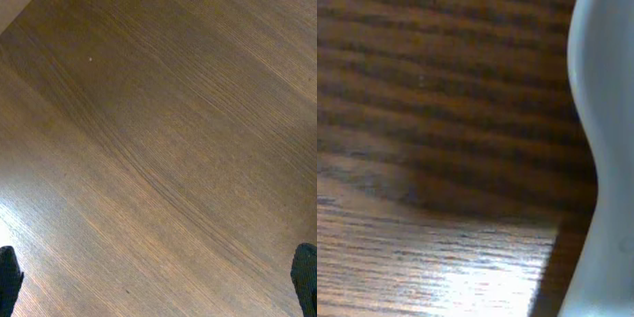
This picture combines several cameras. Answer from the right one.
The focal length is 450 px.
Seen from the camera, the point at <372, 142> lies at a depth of 8.0 cm.
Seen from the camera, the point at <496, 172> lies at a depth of 8.4 cm.
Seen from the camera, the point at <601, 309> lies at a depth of 8.4 cm.
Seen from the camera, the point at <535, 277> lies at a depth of 9.2 cm.
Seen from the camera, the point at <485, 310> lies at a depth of 9.4 cm.
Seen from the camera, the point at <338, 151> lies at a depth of 8.1 cm.
